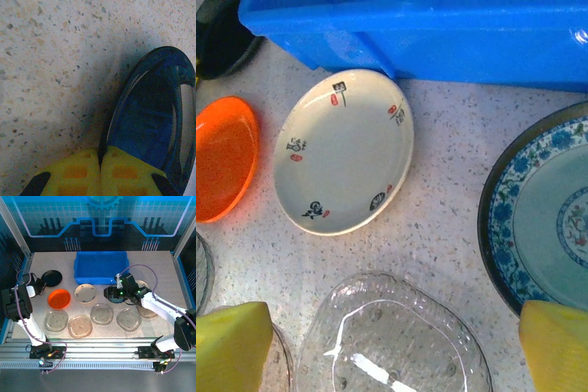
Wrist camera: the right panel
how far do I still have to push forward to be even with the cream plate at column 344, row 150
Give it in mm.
217 millimeters
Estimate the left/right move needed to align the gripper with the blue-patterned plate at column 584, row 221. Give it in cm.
right: 11.7 centimeters
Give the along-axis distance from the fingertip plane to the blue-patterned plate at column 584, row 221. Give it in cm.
9.9 centimeters
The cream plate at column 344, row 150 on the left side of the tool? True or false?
true
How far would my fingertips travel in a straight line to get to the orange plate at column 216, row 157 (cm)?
36.8 centimeters
